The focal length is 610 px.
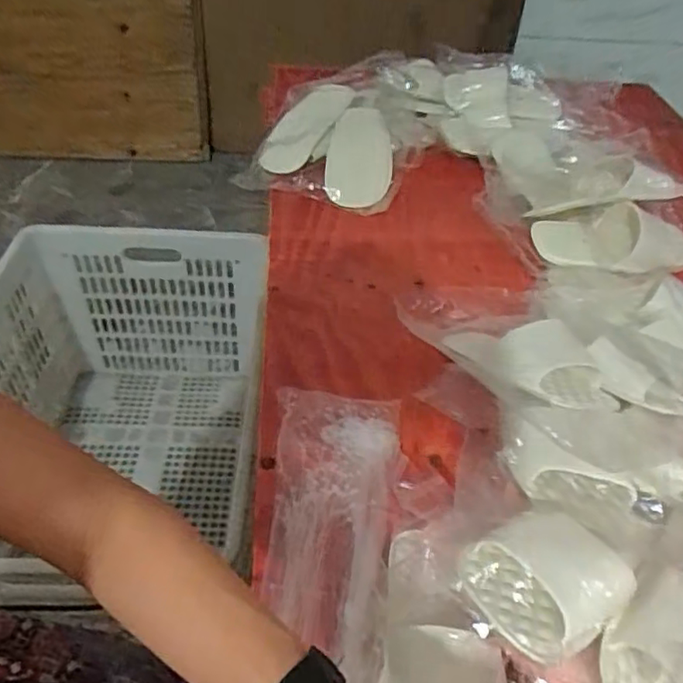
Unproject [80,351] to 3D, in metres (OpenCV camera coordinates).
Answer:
(-0.577, 0.023, 1.343)

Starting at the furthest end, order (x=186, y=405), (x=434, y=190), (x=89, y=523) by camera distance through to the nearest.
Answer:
(x=186, y=405) > (x=434, y=190) > (x=89, y=523)

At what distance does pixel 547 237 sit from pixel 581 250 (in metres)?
0.052

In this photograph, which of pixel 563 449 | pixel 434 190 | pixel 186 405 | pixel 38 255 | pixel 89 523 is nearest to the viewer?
pixel 89 523

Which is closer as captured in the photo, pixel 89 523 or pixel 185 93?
pixel 89 523

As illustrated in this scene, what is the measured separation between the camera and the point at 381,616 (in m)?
0.493

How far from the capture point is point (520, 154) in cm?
100.1

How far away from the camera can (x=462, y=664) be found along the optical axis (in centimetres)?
45.4

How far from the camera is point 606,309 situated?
77.9 centimetres

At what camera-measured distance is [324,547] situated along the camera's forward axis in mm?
592

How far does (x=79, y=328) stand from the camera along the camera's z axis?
1.317m

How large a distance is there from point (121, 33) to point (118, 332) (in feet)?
4.201

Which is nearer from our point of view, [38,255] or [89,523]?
[89,523]

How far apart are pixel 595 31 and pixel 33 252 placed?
1.732 m

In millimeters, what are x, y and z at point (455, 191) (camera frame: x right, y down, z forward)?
(186, -244, 989)

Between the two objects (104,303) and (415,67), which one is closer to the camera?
(415,67)

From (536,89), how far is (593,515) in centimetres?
84.7

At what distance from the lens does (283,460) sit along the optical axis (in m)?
0.643

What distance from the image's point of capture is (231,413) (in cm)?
135.7

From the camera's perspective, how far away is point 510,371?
63.2 centimetres

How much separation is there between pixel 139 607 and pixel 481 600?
9.01 inches

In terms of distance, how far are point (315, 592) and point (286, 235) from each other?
60.0 cm

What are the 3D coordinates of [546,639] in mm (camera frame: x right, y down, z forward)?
(141, 205, 427)
